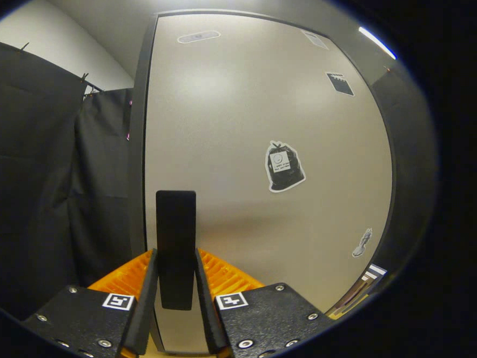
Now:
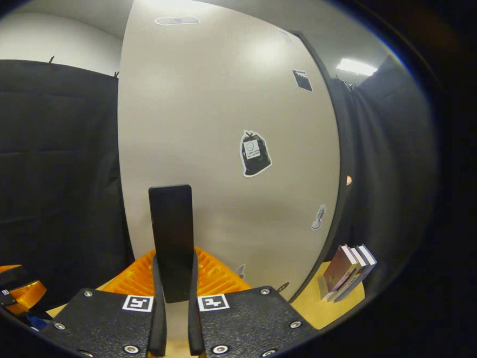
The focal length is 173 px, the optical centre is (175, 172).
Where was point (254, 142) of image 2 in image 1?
[282, 154]
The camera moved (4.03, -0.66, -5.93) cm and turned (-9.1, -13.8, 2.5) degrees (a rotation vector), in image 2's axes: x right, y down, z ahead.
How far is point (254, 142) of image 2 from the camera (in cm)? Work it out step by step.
Match in image 1: (282, 154)
Lens distortion: too large to triangulate
Estimated depth ≈ 15.6 cm
